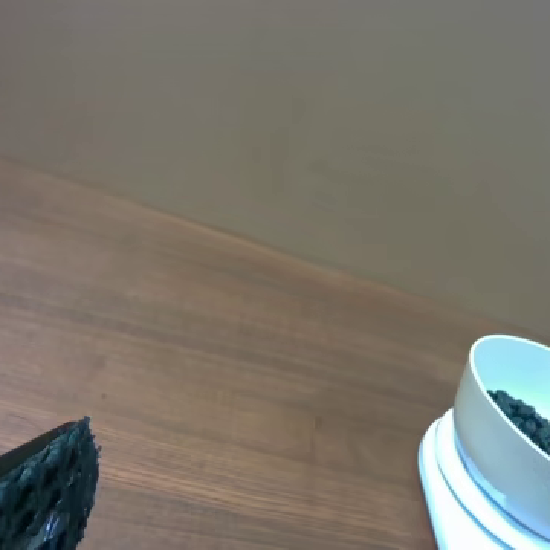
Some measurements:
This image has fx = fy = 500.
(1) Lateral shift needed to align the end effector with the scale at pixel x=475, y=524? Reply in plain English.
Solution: 89 millimeters to the right to line up with the scale at pixel x=475, y=524.
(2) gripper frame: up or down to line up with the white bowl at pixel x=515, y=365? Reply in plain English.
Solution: To aim directly at the white bowl at pixel x=515, y=365, the end effector must shift, in its own frame, down.
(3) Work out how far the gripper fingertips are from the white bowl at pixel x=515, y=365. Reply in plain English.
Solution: About 352 millimeters straight-line.
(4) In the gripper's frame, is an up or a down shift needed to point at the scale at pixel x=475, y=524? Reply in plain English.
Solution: In the end effector's frame, pointing straight at the scale at pixel x=475, y=524 requires the gripper to move down.
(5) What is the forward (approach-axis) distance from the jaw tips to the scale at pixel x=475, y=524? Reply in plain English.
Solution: Around 146 millimeters to go.
